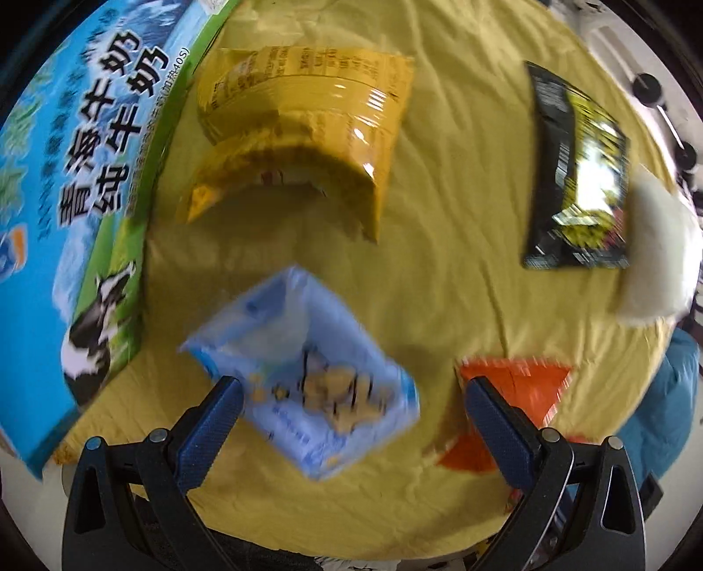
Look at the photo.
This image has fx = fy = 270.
Q1. Where along the depth axis is the spot at pixel 449,165, counting from the camera? Use mm. Roughly is fine. Just the number.
A1. 119

Q2. Where along the depth axis is the spot at pixel 424,283, counting from the camera? Use mm. Roughly is fine. Just the number.
A2. 140

Q3. Where along the depth axis is the spot at pixel 269,259, counting from the camera? Use mm. Roughly is fine. Just the number.
A3. 132

Q4. Where along the depth axis is the spot at pixel 143,243, counting from the camera? Use mm. Roughly is fine. Just the number.
A4. 122

